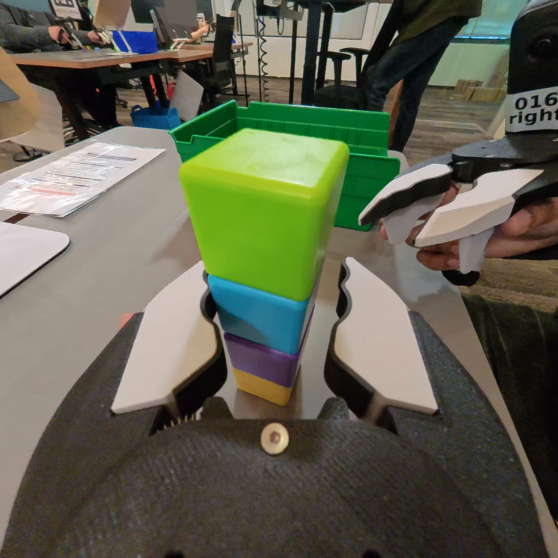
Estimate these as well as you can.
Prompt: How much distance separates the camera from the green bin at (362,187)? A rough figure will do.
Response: The depth is 28 centimeters.

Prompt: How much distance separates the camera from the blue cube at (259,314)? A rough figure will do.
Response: The depth is 10 centimeters.

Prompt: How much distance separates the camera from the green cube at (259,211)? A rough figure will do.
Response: The depth is 6 centimeters.

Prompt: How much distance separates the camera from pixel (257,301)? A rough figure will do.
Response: The depth is 9 centimeters.

